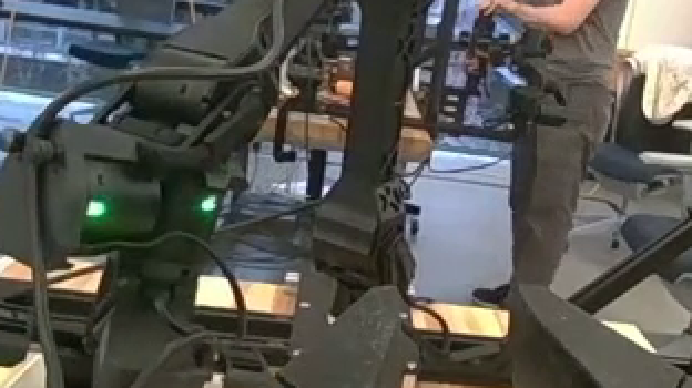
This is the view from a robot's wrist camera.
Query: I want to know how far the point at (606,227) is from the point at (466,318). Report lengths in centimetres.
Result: I get 292.1 centimetres.
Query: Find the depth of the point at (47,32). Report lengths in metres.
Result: Estimated at 4.397 metres.
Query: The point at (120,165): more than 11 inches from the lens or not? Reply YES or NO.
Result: YES.
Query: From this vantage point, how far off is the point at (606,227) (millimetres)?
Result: 3503 millimetres from the camera.
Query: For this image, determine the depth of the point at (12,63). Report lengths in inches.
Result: About 176.1 inches.
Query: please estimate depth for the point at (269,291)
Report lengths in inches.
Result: Maybe 33.0 inches.
